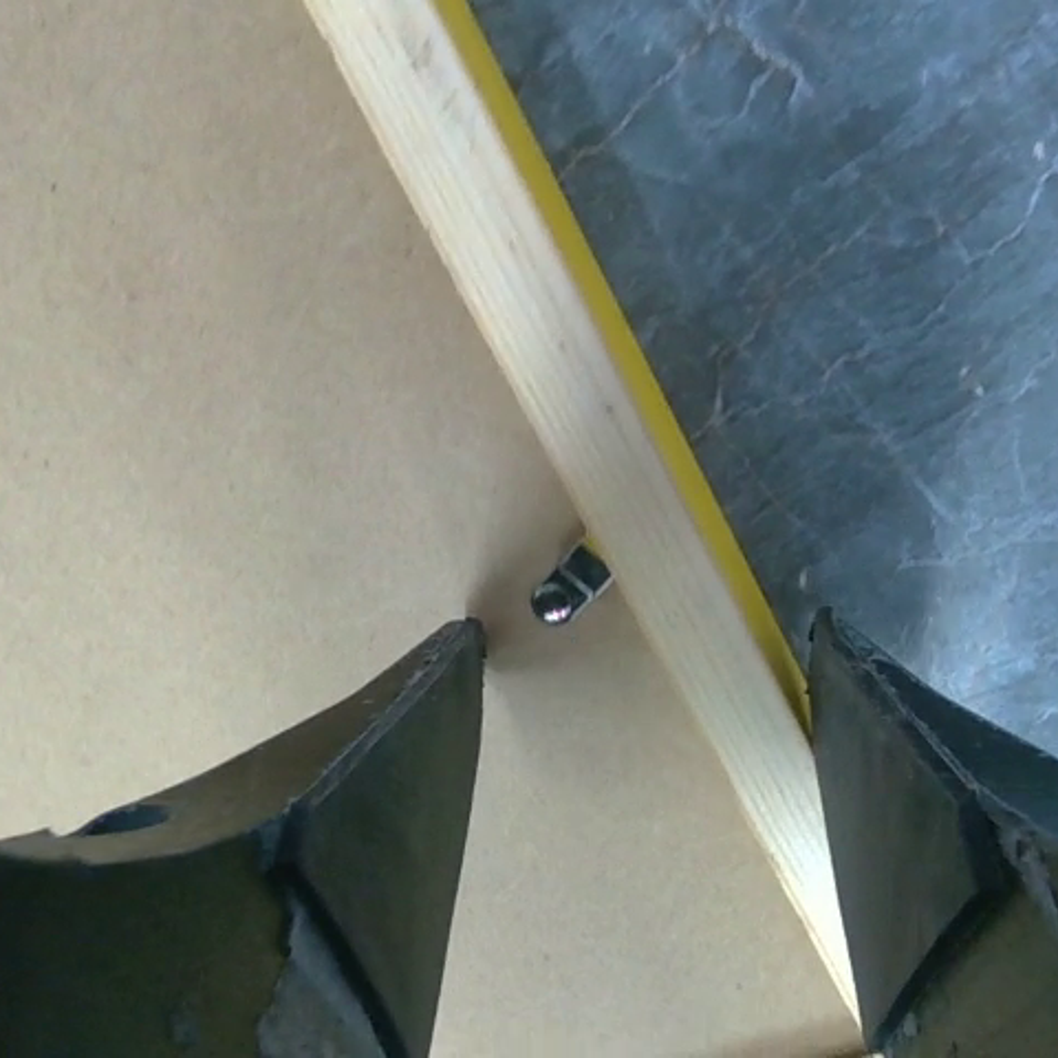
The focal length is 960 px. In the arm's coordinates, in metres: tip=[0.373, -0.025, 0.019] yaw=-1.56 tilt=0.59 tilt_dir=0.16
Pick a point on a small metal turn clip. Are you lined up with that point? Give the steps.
Small metal turn clip: at (567, 585)
Going straight down, the gripper lands at: (644, 639)
Offset right in the image ≈ -0.013 m
Offset up in the image ≈ 0.007 m
Image right, in the arm's axes = (cos(yaw), sin(yaw)) = (cos(-1.56), sin(-1.56)) = (0.011, -1.000)
Image up, in the arm's axes = (-sin(yaw), cos(yaw)) = (1.000, 0.011)
Move = offset right × image right + offset up × image up = -0.013 × (0.011, -1.000) + 0.007 × (1.000, 0.011) = (0.007, 0.013) m
Goal = tip + move = (0.373, -0.025) + (0.007, 0.013) = (0.380, -0.012) m
Distance to move = √(0.007² + 0.013²) = 0.015 m
Lined up (within 0.02 m)? 0.015 < 0.02, so yes
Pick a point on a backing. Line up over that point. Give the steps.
Backing: at (56, 331)
Going straight down, the gripper lands at: (644, 639)
Offset right in the image ≈ -0.097 m
Offset up in the image ≈ 0.046 m
Image right, in the arm's axes = (cos(yaw), sin(yaw)) = (cos(-1.56), sin(-1.56)) = (0.011, -1.000)
Image up, in the arm's axes = (-sin(yaw), cos(yaw)) = (1.000, 0.011)
Move = offset right × image right + offset up × image up = -0.097 × (0.011, -1.000) + 0.046 × (1.000, 0.011) = (0.045, 0.098) m
Goal = tip + move = (0.373, -0.025) + (0.045, 0.098) = (0.418, 0.073) m
Distance to move = √(0.045² + 0.098²) = 0.108 m
Already lined up (within 0.02 m)? 0.108 ≥ 0.02, so no
